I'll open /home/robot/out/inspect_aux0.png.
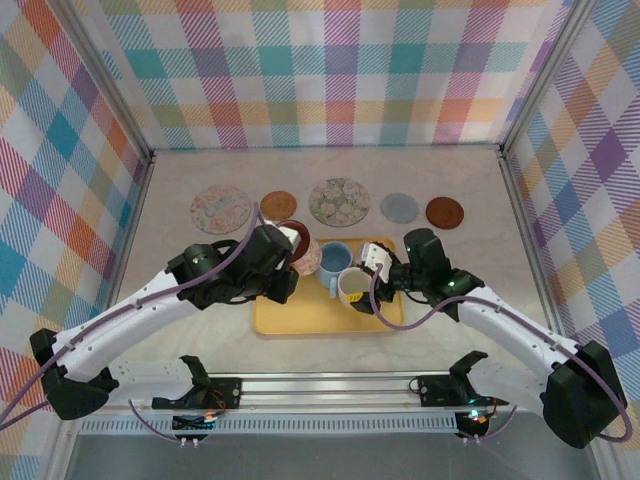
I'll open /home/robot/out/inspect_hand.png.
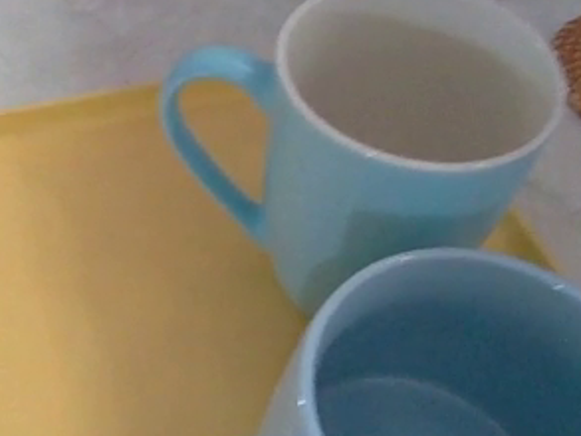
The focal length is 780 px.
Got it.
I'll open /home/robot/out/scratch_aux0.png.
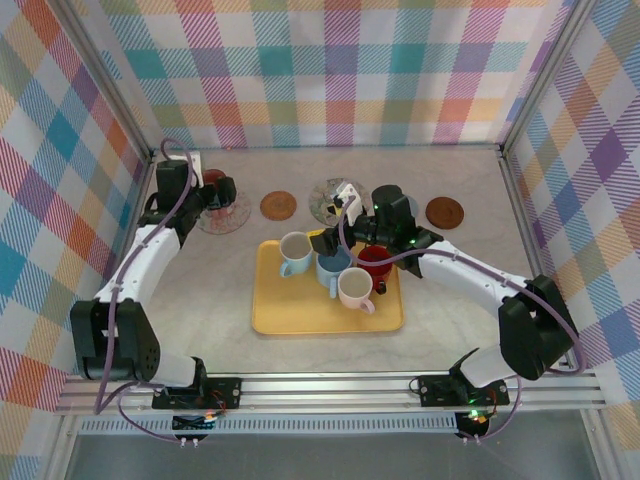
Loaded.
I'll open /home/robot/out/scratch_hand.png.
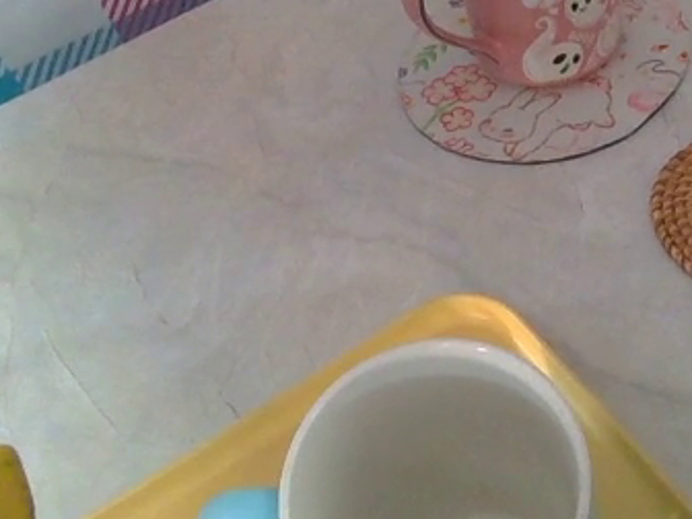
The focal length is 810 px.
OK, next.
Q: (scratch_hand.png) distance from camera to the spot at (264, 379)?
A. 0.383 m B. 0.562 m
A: A
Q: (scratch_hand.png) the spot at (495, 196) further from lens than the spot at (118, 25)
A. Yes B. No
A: B
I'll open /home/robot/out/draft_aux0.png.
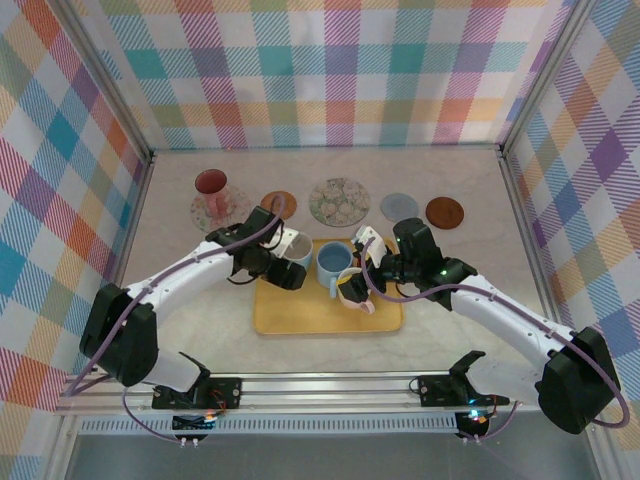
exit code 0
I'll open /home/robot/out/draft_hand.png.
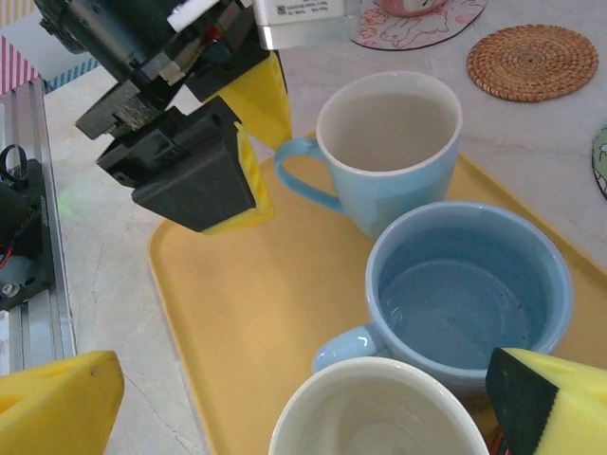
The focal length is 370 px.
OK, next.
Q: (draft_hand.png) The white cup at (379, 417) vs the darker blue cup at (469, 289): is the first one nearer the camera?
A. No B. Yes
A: B
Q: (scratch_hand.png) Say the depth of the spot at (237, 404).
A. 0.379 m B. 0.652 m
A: A
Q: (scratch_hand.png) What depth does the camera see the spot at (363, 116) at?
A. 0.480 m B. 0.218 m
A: A
